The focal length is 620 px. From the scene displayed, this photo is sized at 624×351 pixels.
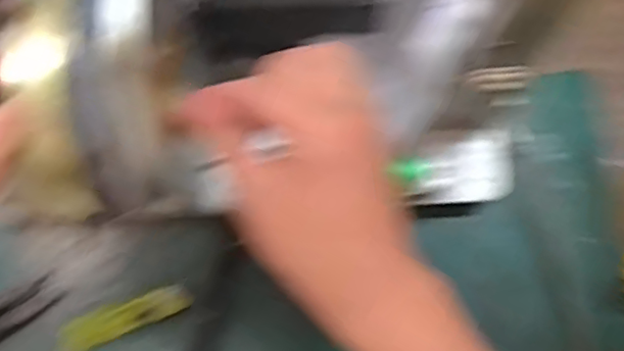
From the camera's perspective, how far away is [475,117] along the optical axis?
1.309 ft

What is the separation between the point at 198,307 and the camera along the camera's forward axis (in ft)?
1.37

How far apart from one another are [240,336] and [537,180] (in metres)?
0.23

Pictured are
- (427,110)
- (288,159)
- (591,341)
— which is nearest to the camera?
(288,159)

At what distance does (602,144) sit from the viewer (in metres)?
0.43

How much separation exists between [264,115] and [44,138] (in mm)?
96

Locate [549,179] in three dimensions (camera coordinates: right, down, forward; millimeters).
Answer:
(167, 2, 438)

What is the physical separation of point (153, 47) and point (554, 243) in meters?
0.31

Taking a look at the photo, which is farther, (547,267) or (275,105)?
(547,267)

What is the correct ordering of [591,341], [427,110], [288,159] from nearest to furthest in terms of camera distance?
[288,159]
[427,110]
[591,341]

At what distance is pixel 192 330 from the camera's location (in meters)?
0.41

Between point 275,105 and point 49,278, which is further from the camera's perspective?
point 49,278

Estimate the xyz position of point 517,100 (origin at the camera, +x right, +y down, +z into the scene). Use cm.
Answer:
(12.7, -4.7, 38.6)

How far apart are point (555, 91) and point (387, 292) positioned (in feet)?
0.78

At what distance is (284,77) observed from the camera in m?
0.30

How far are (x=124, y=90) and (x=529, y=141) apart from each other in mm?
300

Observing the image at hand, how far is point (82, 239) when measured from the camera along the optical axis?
0.43 meters

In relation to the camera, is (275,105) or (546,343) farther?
(546,343)

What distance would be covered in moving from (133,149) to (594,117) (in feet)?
1.06

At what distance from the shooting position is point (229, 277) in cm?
42.2

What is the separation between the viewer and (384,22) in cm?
37.2

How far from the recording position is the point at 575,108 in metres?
0.44

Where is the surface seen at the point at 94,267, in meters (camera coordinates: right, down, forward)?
(-0.147, 0.062, 0.423)
